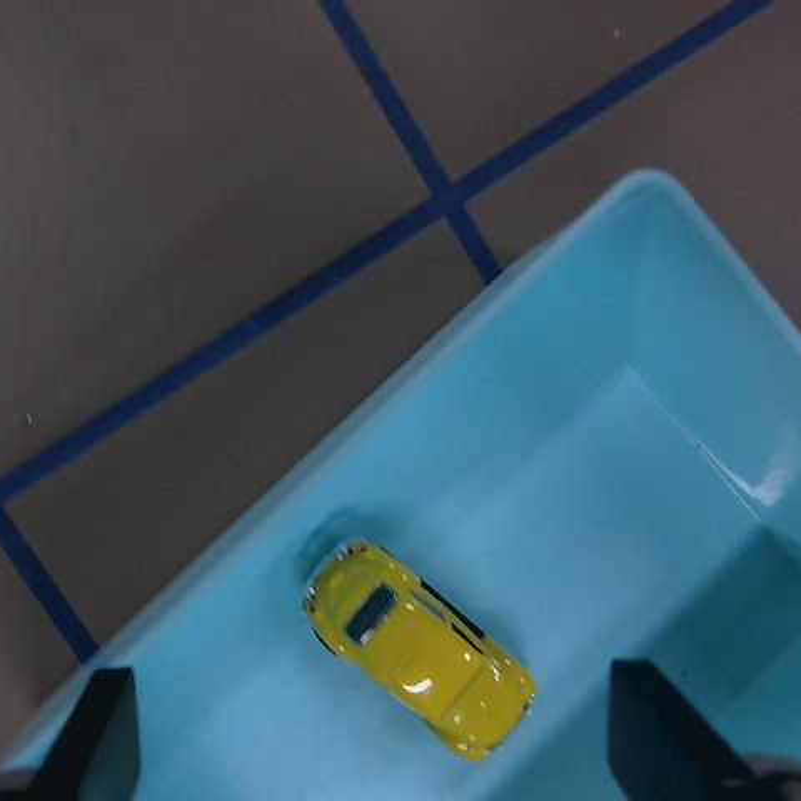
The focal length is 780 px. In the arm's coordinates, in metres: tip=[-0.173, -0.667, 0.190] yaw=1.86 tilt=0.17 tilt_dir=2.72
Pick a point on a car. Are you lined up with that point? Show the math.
Car: at (371, 609)
Going straight down, the gripper lands at: (291, 540)
Offset right in the picture: about 0.029 m
Offset up in the picture: about -0.024 m
Picture right, in the arm's axes = (cos(yaw), sin(yaw)) = (cos(1.86), sin(1.86)) = (-0.285, 0.958)
Picture up, in the arm's axes = (-sin(yaw), cos(yaw)) = (-0.958, -0.285)
Move = offset right * picture right + offset up * picture up = 0.029 * (-0.285, 0.958) + (-0.024) * (-0.958, -0.285) = (0.015, 0.035) m
New position = tip + move = (-0.173, -0.667) + (0.015, 0.035) = (-0.158, -0.632) m
Length of the move = sqrt(0.015^2 + 0.035^2) = 0.038 m
Lined up (within 0.02 m)? 0.038 >= 0.02, so no
